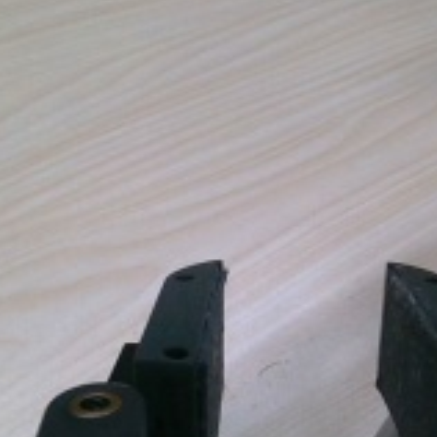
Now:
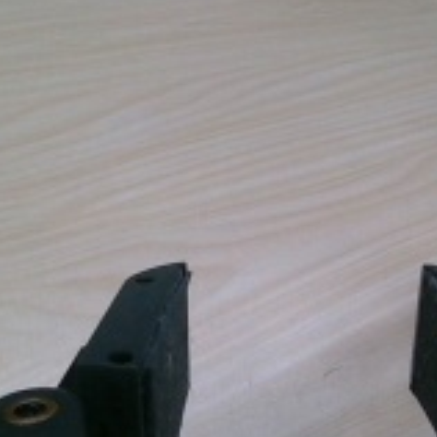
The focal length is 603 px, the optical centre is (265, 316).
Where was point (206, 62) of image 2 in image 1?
[124, 38]
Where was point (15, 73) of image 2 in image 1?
out of view
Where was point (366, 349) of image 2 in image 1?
[305, 339]
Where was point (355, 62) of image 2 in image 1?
[289, 16]
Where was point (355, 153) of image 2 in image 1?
[290, 119]
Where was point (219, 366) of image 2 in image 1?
hidden
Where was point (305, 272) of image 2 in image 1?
[237, 260]
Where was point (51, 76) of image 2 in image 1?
out of view
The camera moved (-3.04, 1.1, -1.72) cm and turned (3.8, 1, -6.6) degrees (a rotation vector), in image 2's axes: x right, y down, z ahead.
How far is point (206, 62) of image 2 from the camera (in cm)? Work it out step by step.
Match in image 1: (124, 38)
Lens distortion: small
With the camera's turn undone = (124, 38) rotated by (-3.8, -1, 6.6) degrees = (147, 70)
Shift in x = 147 − 206 = -59 px
Pixels from centre = 147 − 265 = -118 px
Depth = (focal length × move right − pixels from centre × move ahead) ÷ shift = (603 × (-3.04) − (-118) × (-1.72)) ÷ (-59) = (-1833.12 − 202.96) ÷ (-59) = -2036.08 ÷ (-59) = 34.5 cm
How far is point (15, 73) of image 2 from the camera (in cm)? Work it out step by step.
Match in image 1: out of view, so can't triangulate
Depth ≈ 30.8 cm
